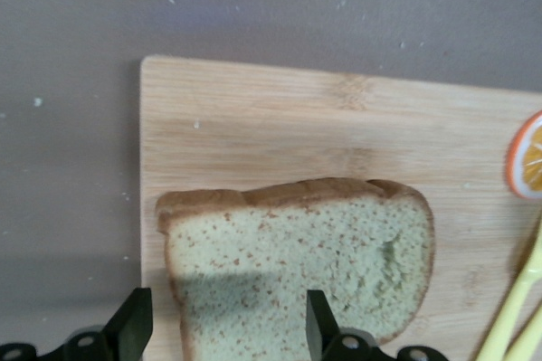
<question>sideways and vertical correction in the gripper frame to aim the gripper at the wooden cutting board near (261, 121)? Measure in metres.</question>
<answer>right by 0.014 / up by 0.085</answer>
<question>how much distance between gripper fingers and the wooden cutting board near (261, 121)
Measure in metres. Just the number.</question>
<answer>0.087</answer>
